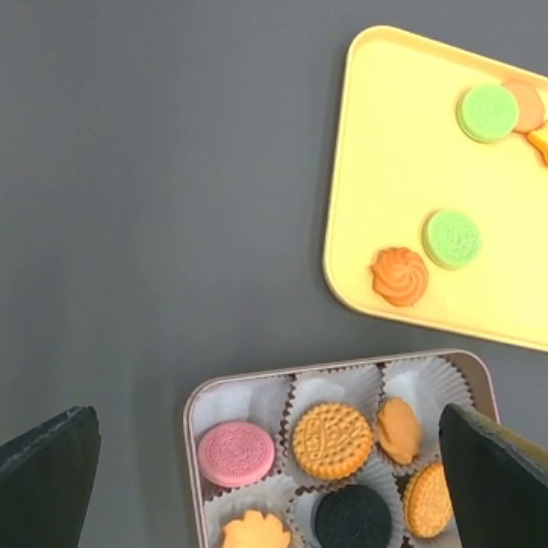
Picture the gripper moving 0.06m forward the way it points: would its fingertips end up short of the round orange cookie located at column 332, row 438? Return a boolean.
True
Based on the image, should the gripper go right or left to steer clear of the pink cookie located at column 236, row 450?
Right.
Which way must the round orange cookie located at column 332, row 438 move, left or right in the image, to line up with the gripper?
Left.
